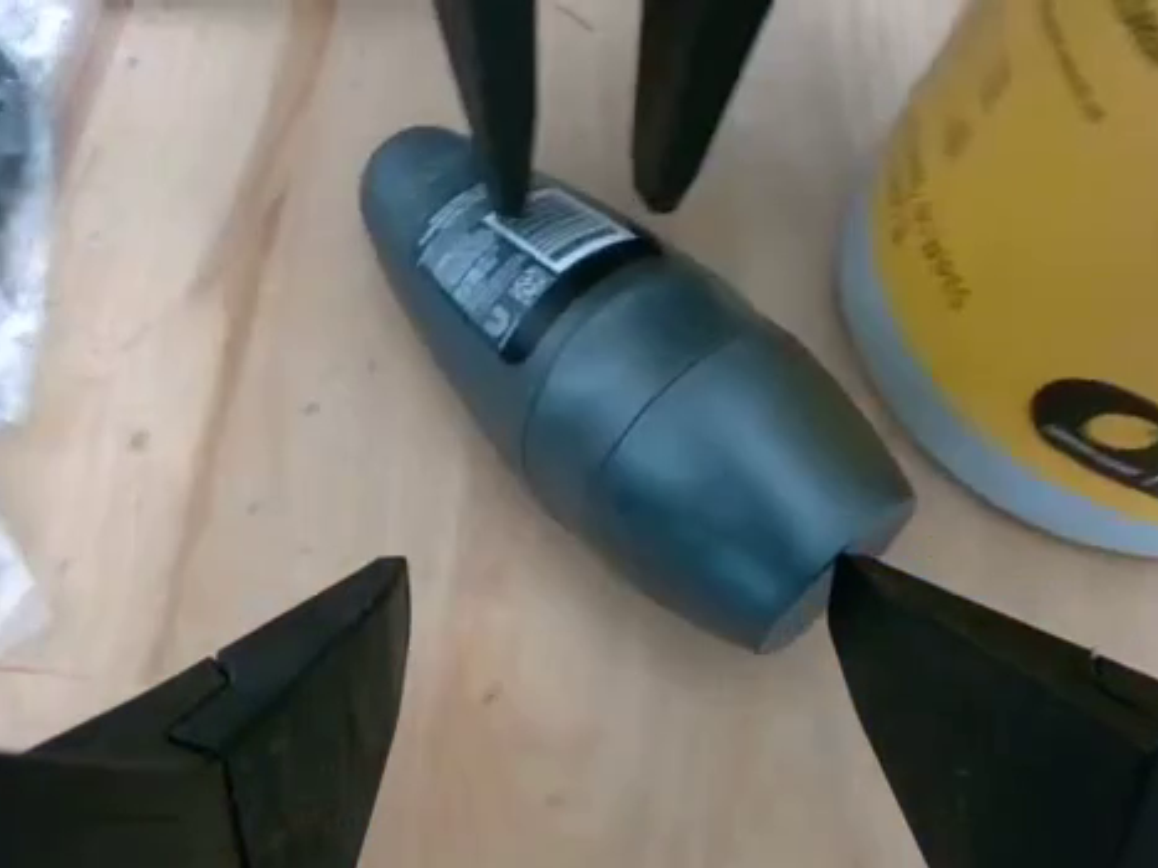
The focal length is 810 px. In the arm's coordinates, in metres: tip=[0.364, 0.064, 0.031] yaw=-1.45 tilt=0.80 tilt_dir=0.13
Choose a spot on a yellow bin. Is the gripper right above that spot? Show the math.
Yellow bin: at (1084, 274)
Going straight down, the gripper lands at: (603, 638)
Gap right in the image ≈ 0.061 m
Gap up in the image ≈ 0.035 m
Image right, in the arm's axes = (cos(yaw), sin(yaw)) = (cos(-1.45), sin(-1.45)) = (0.121, -0.993)
Image up, in the arm's axes = (-sin(yaw), cos(yaw)) = (0.993, 0.121)
Move = gap right · image right + gap up · image up = 0.061 · (0.121, -0.993) + 0.035 · (0.993, 0.121) = (0.042, -0.056) m
New position = tip + move = (0.364, 0.064) + (0.042, -0.056) = (0.406, 0.008) m
Length of the move = √(0.042² + (-0.056)²) = 0.070 m
Lined up (within 0.02 m)? 0.070 ≥ 0.02, so no
